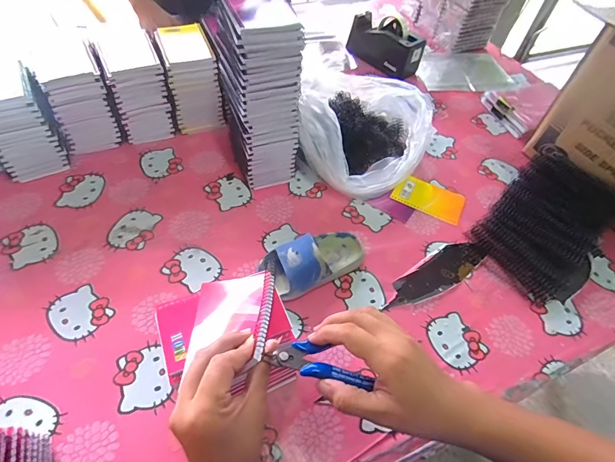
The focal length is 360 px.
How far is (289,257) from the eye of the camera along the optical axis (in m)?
0.538

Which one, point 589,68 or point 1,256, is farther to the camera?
point 589,68

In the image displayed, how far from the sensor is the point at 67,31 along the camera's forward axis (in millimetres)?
1459

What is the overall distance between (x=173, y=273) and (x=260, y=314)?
0.868 feet

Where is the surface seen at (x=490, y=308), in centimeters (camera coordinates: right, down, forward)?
(28.5, 12.0, 56.4)

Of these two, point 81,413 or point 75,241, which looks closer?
point 81,413

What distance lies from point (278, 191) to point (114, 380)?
0.393m

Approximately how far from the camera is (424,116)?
2.360ft

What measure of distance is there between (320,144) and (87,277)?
427 millimetres

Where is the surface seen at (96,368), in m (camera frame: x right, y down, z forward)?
(-0.274, 0.178, 0.469)

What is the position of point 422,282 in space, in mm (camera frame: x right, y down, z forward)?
(186, 82, 584)

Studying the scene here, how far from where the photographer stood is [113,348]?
1.599ft

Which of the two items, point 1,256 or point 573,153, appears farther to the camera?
point 573,153

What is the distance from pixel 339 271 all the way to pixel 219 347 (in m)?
0.299

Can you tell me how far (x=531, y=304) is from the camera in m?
0.569

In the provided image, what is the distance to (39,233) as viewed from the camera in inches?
23.04

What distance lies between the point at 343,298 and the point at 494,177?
443mm

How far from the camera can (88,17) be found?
145.3cm

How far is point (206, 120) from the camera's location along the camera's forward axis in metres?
0.749

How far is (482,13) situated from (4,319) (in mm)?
1235

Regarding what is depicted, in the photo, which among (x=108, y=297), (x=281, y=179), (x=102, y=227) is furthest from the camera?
(x=281, y=179)

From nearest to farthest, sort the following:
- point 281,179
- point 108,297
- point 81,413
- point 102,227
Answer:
1. point 81,413
2. point 108,297
3. point 102,227
4. point 281,179

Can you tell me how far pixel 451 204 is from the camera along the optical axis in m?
0.674
